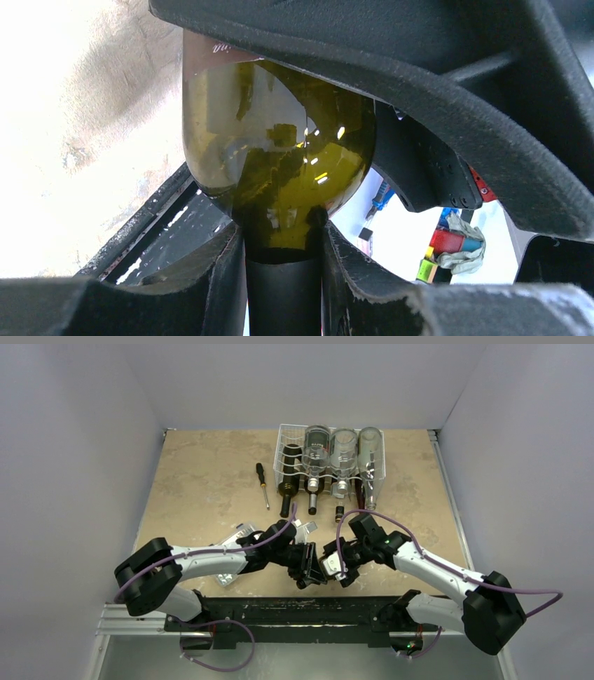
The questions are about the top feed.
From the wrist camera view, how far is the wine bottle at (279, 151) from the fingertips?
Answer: 66 mm.
